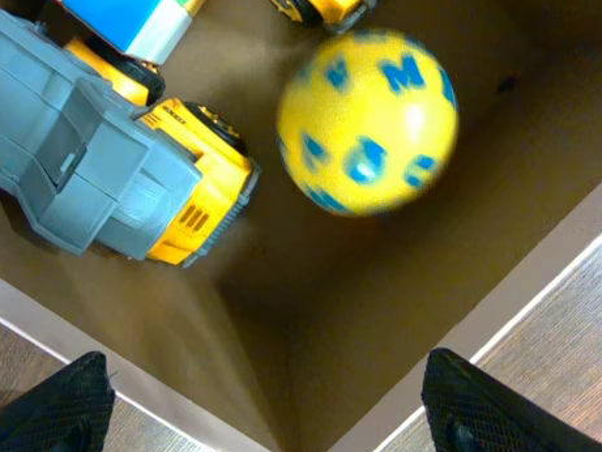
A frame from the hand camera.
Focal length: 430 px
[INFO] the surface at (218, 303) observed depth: 7.6 inches.
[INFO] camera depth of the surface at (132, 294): 5.7 inches.
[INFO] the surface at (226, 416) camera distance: 5.1 inches.
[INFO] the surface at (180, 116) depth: 6.1 inches.
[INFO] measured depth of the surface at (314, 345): 7.4 inches.
